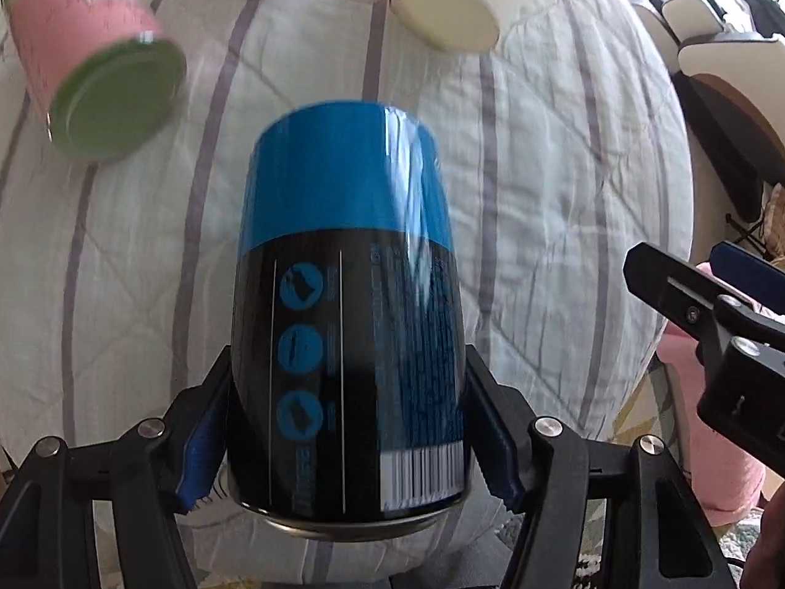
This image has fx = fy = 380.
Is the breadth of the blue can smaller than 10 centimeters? Yes.
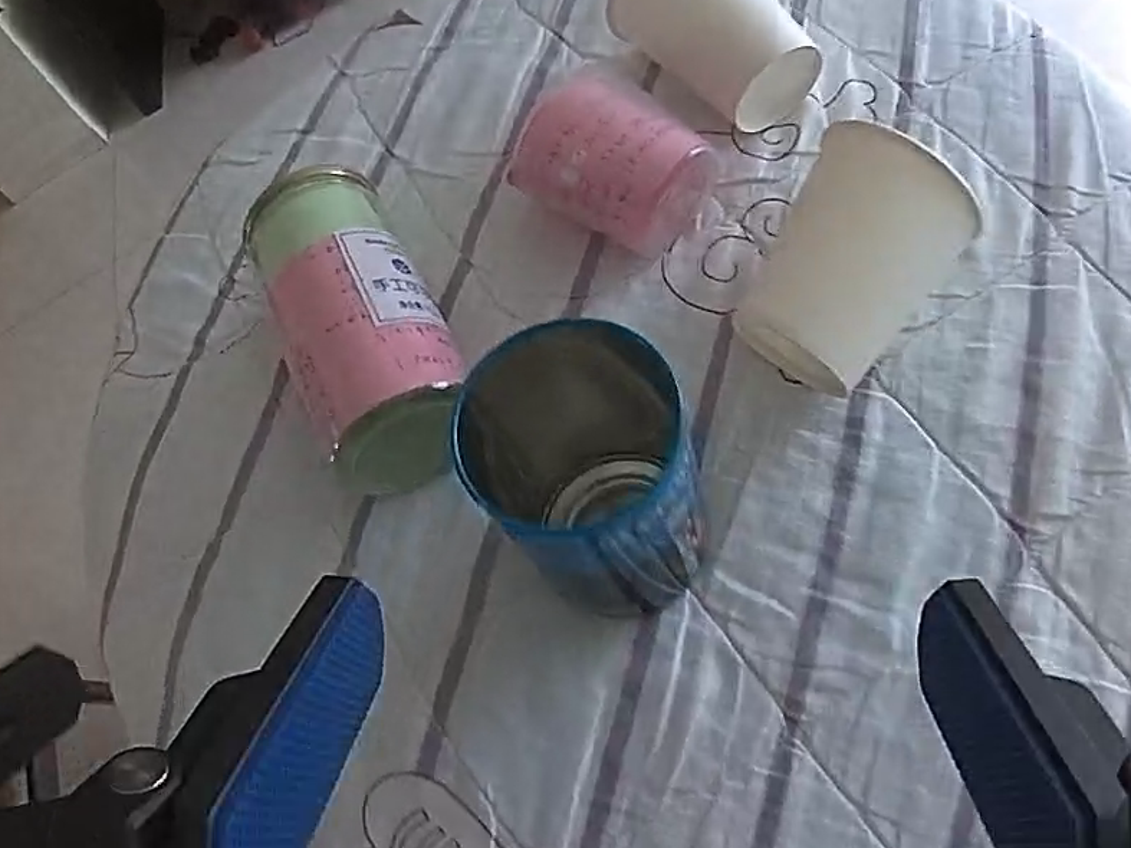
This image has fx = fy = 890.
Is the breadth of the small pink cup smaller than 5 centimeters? No.
